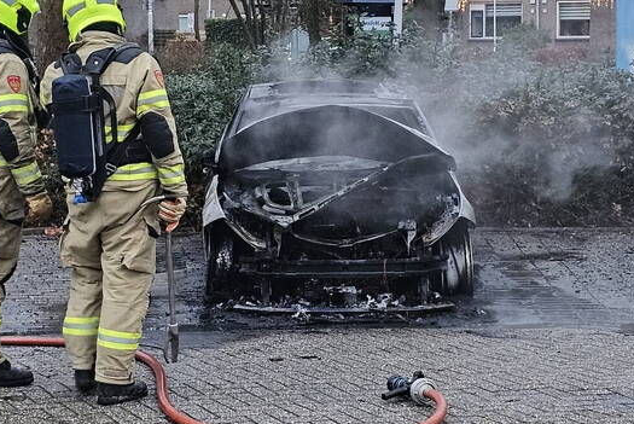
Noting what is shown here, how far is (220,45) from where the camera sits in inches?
558

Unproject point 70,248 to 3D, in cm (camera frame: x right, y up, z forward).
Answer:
(-115, -17, 634)

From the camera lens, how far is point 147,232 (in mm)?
6271

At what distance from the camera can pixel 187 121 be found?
41.7ft

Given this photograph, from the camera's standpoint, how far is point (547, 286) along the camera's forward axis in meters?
10.1

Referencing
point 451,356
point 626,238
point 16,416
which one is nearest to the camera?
point 16,416

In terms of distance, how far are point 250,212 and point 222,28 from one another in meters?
21.7

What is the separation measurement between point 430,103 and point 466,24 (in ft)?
139

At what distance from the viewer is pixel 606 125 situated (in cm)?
1224

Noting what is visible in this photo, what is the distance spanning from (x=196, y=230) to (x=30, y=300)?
2.75m

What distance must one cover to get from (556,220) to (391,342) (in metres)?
4.58

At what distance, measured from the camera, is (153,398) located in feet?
21.0

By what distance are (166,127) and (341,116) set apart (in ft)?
9.84

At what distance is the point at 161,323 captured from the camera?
8796 millimetres

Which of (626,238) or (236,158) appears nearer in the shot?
(236,158)

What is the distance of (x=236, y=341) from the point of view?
8.17m

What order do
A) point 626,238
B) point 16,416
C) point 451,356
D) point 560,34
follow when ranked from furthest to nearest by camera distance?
point 560,34, point 626,238, point 451,356, point 16,416

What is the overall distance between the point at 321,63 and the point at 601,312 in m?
5.23

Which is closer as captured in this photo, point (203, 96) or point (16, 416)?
point (16, 416)

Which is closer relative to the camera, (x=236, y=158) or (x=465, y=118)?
(x=236, y=158)

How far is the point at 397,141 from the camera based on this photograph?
29.6 ft

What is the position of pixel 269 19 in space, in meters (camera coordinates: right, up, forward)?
(-0.76, 3.11, 21.95)

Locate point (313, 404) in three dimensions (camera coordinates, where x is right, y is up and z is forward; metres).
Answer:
(-0.02, -0.90, 6.33)
